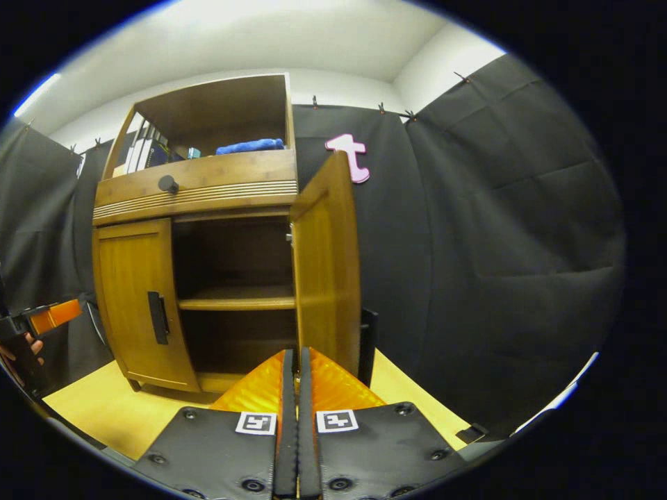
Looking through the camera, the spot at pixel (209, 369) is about 0.484 metres away.
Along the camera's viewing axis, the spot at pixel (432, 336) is 0.929 metres out.
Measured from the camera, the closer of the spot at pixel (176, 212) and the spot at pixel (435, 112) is the spot at pixel (176, 212).
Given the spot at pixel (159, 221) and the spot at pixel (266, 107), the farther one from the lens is the spot at pixel (266, 107).
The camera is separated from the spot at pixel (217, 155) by 0.429 metres.
